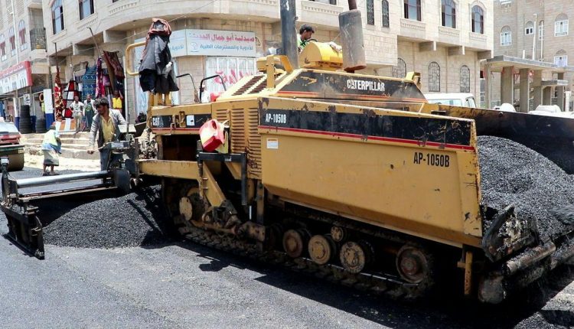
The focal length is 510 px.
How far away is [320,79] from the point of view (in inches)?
199

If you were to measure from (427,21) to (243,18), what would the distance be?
11.4 m

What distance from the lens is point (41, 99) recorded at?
88.1ft

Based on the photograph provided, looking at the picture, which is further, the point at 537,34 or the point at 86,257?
the point at 537,34

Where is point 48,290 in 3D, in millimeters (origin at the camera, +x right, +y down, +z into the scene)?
(-2073, 1095, 4422)

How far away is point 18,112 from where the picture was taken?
31875 millimetres

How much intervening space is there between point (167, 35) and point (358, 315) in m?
4.07

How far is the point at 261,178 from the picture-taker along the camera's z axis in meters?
4.79

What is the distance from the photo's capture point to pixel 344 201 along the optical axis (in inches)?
159

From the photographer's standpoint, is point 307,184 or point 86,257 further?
point 86,257

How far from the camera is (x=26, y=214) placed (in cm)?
556

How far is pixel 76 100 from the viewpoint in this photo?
21391 mm

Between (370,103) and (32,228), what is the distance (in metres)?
3.84

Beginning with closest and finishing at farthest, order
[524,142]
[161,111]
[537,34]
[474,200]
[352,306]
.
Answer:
[474,200], [352,306], [524,142], [161,111], [537,34]

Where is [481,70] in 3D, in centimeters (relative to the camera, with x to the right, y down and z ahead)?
(1208, -589, 3167)

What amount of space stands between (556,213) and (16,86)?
3171 centimetres

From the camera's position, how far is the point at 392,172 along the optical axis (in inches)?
146

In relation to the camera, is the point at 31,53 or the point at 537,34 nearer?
the point at 31,53

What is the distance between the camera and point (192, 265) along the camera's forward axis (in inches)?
203

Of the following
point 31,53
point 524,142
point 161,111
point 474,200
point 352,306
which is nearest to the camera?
point 474,200

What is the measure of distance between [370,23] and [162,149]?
17612 mm

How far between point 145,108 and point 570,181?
54.4ft

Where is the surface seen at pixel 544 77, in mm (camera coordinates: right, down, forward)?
(20271, -6837, 40031)
